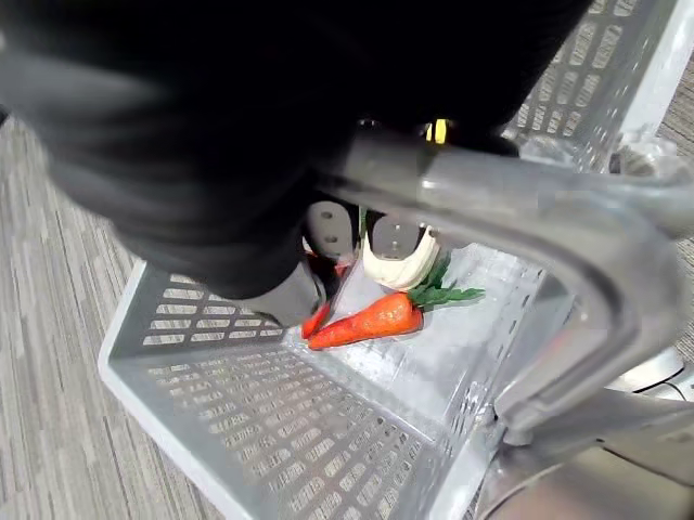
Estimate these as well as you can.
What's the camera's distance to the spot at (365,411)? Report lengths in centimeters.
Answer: ~33.7 cm
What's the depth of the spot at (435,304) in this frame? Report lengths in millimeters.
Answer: ~339 mm
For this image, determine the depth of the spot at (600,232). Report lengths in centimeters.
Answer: ~4.6 cm
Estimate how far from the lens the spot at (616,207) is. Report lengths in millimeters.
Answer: ~45 mm
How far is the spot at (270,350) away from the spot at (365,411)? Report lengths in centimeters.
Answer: ~12.4 cm
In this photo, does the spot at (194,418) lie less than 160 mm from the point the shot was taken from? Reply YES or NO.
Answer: NO
